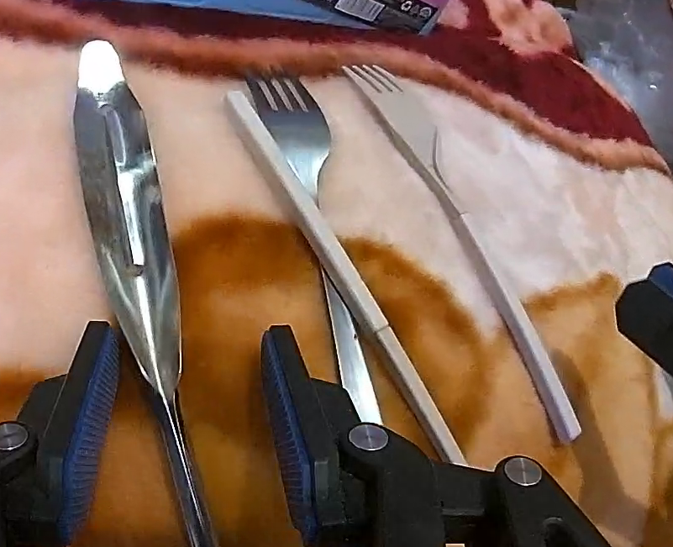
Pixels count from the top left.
The camera's distance to the cream fork @ [450, 209] comes out to 19 centimetres.
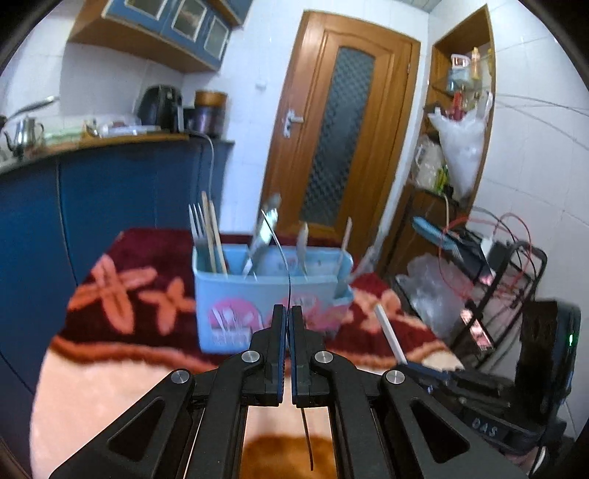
The camera's distance to the wooden door @ [342, 122] comes out to 125 centimetres.
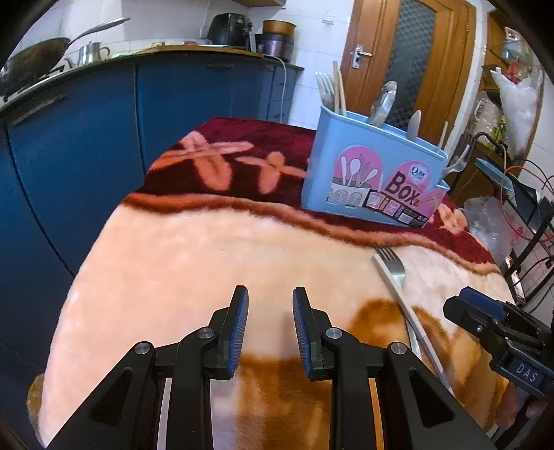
The camera's distance to the point at [204, 249] comes out to 17 centimetres.
